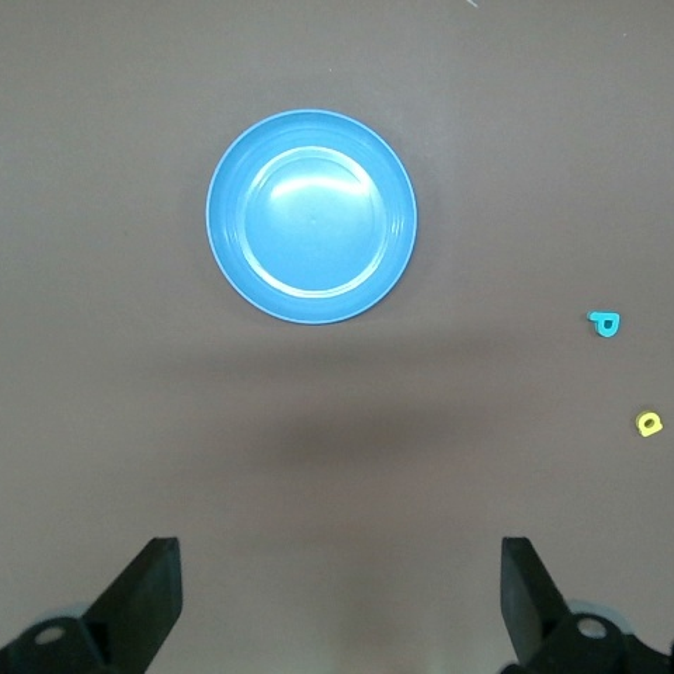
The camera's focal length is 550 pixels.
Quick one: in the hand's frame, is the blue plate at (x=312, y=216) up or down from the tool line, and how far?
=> Up by 15.2cm
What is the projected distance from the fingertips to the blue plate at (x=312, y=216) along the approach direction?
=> Approximately 38.1cm
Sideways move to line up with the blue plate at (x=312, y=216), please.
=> Left by 5.3cm
